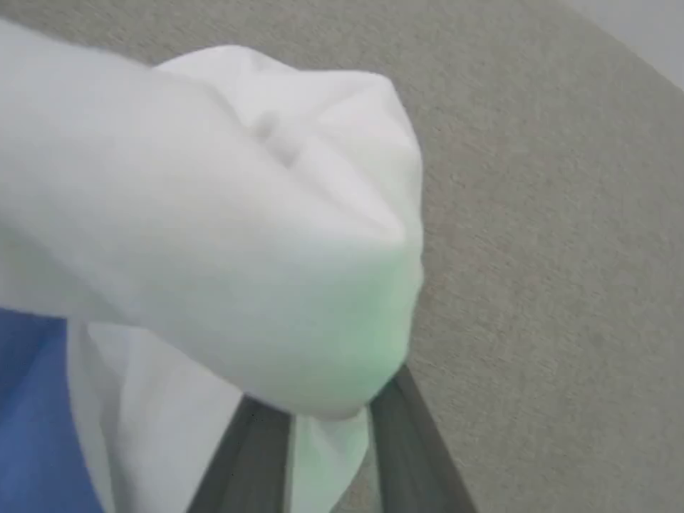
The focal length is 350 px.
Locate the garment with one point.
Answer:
[199, 236]

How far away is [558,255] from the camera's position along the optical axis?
0.192 m

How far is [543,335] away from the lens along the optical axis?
18.1 cm

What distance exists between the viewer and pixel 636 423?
0.189 metres

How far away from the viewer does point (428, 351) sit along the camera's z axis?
0.539 feet

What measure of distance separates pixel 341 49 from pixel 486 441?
8.13 inches

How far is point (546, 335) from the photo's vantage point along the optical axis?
18.2 cm

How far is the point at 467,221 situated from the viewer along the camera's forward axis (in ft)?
0.590

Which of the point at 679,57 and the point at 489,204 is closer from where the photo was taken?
the point at 489,204

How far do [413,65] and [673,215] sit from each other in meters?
0.200

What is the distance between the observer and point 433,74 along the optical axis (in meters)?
0.193

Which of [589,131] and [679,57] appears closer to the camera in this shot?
[589,131]

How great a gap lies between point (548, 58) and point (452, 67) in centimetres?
8.0

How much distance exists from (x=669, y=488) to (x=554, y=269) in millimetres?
139

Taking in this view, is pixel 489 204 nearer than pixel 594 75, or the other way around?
pixel 489 204

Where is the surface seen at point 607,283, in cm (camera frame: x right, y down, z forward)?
(15.0, 1.5, 19.9)

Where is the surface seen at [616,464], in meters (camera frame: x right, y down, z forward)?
(0.144, 0.109, 0.181)

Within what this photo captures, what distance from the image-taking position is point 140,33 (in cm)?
15.3
